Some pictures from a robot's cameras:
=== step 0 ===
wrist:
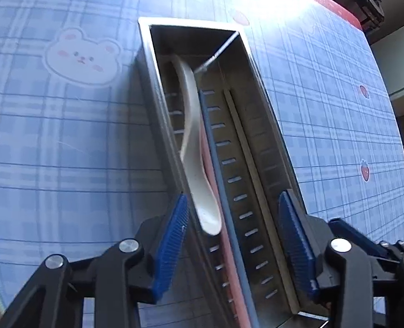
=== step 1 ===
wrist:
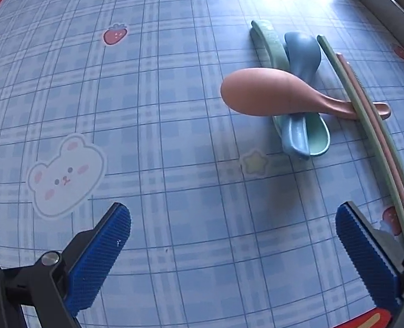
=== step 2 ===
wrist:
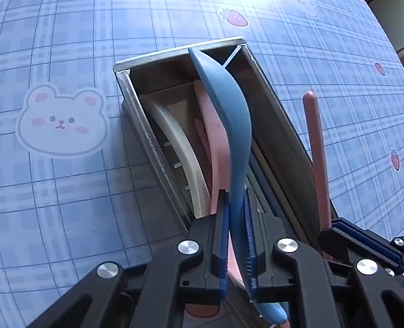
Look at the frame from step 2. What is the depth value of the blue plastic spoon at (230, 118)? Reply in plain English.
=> I'd estimate 10.3 cm.
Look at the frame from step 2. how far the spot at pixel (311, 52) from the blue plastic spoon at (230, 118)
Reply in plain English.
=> They're about 22.5 cm apart.
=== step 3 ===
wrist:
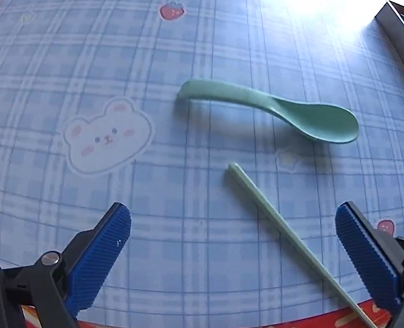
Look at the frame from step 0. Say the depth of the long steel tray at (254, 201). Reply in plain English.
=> 21.7 cm from the camera.
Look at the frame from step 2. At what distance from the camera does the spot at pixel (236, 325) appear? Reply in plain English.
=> The depth is 16.1 cm.
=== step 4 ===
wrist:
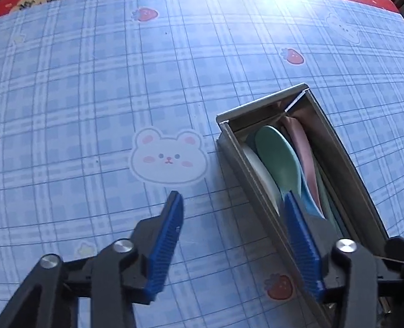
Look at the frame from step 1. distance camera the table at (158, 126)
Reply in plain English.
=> 18.2 cm from the camera.
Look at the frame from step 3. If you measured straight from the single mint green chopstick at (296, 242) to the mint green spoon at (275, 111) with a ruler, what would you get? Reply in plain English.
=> Close to 9.9 cm.
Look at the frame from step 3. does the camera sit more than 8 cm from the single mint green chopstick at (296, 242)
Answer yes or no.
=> Yes
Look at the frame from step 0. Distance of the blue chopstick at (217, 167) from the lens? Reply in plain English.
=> About 20.9 cm from the camera.
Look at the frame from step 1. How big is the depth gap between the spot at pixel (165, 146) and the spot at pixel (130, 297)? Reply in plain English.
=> About 3.5 cm further away.
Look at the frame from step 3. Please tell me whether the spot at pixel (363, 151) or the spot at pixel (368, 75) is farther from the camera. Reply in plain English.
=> Probably the spot at pixel (368, 75).
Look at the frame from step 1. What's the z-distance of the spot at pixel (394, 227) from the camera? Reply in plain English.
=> Maybe 15.2 cm.
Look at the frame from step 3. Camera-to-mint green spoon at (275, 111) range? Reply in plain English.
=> I'd say 18.4 cm.
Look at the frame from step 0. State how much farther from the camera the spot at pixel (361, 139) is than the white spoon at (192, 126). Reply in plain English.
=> That's about 13.9 cm.
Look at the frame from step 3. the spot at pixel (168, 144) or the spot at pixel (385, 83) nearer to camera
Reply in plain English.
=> It's the spot at pixel (168, 144).
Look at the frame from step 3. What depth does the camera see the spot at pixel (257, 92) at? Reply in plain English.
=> Somewhere near 18.7 cm.
